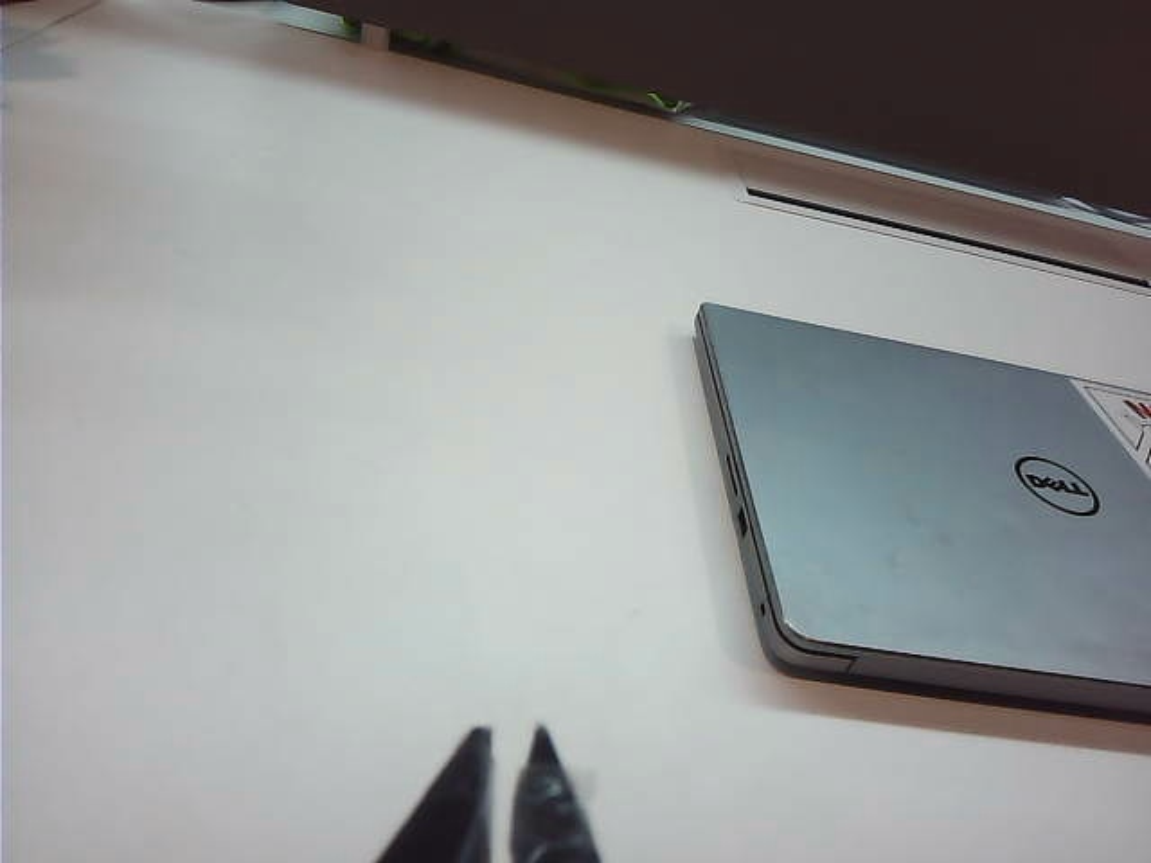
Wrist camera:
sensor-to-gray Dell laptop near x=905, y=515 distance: 34.1cm
